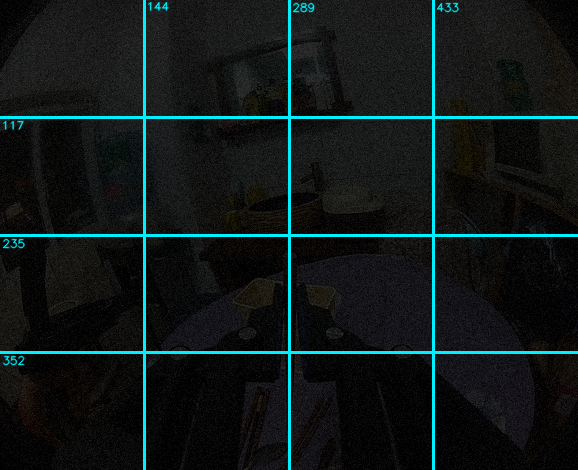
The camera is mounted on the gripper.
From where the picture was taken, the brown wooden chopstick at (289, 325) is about 11.9 cm away.
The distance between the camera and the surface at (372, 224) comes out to 73.9 cm.
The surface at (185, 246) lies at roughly 106.0 cm from the camera.
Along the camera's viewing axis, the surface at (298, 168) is 119.6 cm out.
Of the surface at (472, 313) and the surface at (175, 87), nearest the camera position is the surface at (472, 313).
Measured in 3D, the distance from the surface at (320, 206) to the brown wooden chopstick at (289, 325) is 83.2 cm.
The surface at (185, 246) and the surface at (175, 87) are 81.5 cm apart.
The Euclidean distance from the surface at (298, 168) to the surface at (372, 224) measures 61.2 cm.
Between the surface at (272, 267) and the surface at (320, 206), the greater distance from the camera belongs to the surface at (272, 267).
